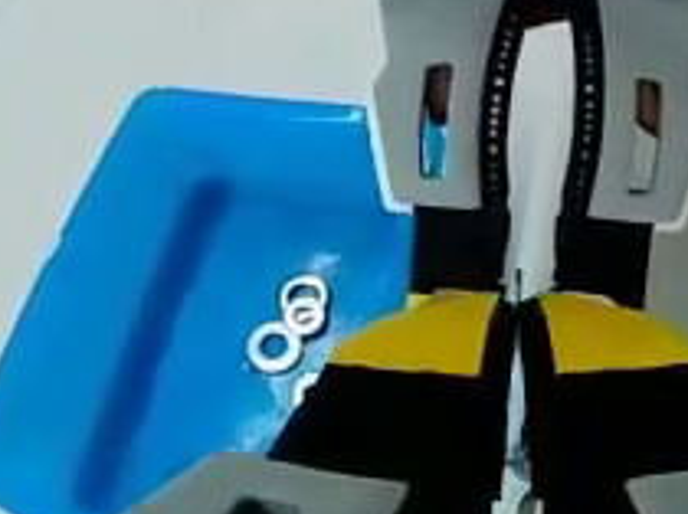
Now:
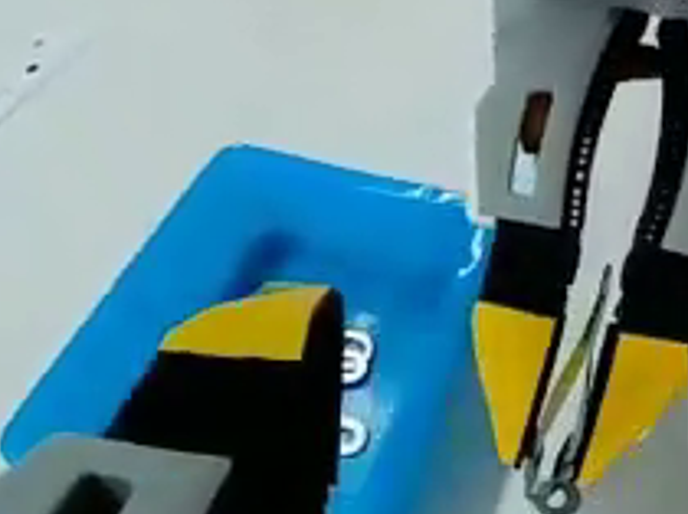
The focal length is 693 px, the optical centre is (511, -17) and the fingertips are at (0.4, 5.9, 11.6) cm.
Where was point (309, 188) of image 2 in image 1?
[236, 125]
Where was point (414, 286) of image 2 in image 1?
[365, 219]
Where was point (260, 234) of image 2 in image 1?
[194, 181]
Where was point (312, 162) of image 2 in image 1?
[235, 96]
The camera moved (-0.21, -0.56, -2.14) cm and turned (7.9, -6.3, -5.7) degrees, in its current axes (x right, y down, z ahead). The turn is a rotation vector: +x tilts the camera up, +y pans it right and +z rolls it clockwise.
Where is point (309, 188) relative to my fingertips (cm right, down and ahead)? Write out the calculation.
Match in image 1: (236, 125)
Lens distortion: too large to triangulate
Estimated depth: about 26.3 cm
Right of the camera: about -8.2 cm
Down from the camera: about 8.3 cm
From the fingertips = (right, down, depth) - fingertips = (-8.2, 8.3, 26.3) - (0.4, 5.9, 11.6) = (-8.6, 2.4, 14.7) cm
Would closing now pinch that exact spot? no
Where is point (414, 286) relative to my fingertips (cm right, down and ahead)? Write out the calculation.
Match in image 1: (365, 219)
Lens distortion: too large to triangulate
Estimated depth: about 26.3 cm
Right of the camera: about -4.0 cm
Down from the camera: about 12.5 cm
From the fingertips = (right, down, depth) - fingertips = (-4.0, 12.5, 26.3) - (0.4, 5.9, 11.6) = (-4.4, 6.6, 14.7) cm
Would closing now pinch that exact spot? no
